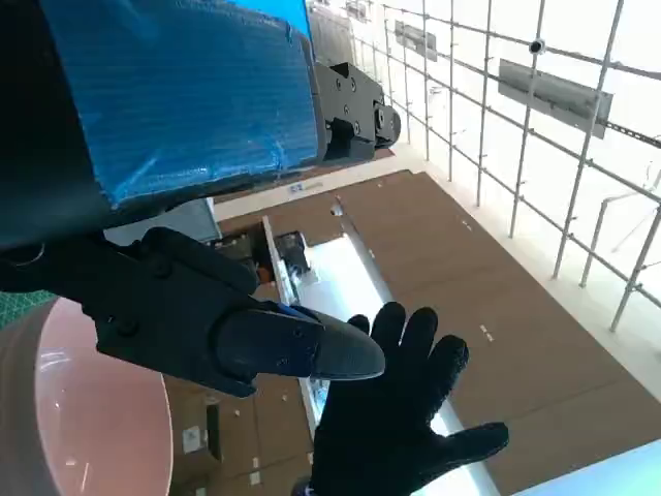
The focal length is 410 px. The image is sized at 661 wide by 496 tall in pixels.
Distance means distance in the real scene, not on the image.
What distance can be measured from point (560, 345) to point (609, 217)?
3.681 ft

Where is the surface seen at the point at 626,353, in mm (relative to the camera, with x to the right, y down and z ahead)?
(1816, 631, 2449)

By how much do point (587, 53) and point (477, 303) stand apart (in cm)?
182.5

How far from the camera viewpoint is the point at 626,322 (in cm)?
260.7

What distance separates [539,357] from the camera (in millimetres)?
2335

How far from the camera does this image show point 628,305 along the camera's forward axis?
2.698 m

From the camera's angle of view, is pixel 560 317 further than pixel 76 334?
Yes

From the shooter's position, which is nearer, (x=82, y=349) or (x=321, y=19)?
(x=82, y=349)

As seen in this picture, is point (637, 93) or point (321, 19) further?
point (321, 19)

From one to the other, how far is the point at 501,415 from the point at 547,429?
8.64 inches

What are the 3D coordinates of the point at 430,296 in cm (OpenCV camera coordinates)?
(70.8, 31.8, 284.0)

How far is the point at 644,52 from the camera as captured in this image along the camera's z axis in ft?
7.659

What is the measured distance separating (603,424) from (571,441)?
199 millimetres

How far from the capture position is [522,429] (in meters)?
2.043

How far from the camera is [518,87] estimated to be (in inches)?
130.42

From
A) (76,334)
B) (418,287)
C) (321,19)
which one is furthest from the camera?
(321,19)

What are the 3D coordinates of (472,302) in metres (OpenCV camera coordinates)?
(0.966, 0.347, 2.724)

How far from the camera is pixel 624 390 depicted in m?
2.117

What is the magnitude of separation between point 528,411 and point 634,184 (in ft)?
5.442

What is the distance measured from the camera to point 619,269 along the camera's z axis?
9.340 feet

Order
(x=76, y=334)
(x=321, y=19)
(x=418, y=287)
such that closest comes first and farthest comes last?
1. (x=76, y=334)
2. (x=418, y=287)
3. (x=321, y=19)

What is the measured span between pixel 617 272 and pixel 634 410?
3.702ft

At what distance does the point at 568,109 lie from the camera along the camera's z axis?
2914mm
